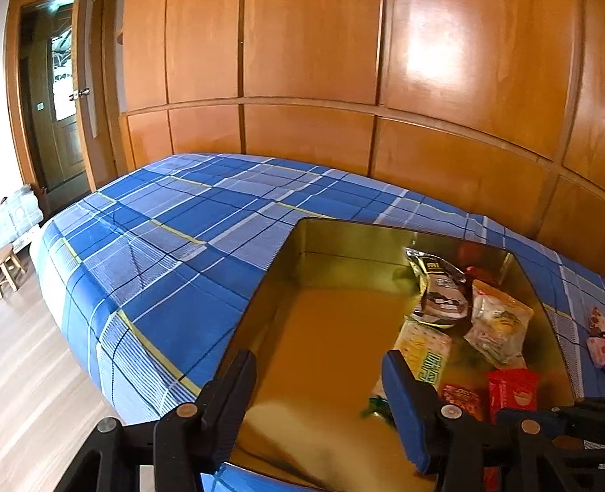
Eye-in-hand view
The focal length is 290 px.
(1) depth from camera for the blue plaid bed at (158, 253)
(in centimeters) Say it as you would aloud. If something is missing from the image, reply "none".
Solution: thirty-seven centimetres
